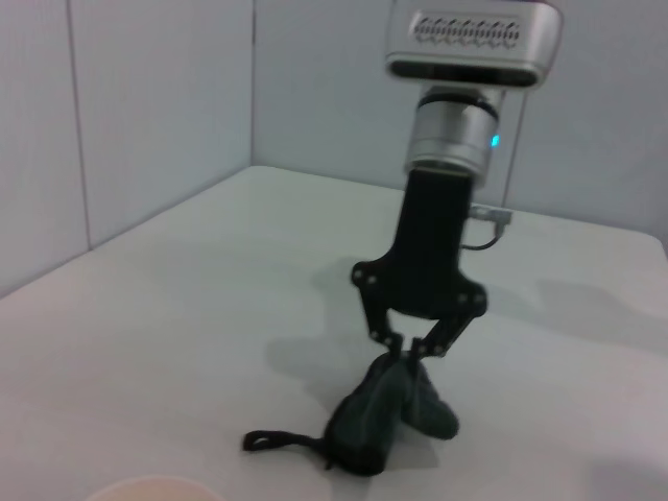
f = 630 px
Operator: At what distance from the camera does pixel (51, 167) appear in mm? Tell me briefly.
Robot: About 599 millimetres from the camera.
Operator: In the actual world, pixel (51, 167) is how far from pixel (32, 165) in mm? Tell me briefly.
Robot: About 24 millimetres, straight-line.
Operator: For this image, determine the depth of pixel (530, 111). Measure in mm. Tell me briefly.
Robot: Estimated at 842 millimetres.
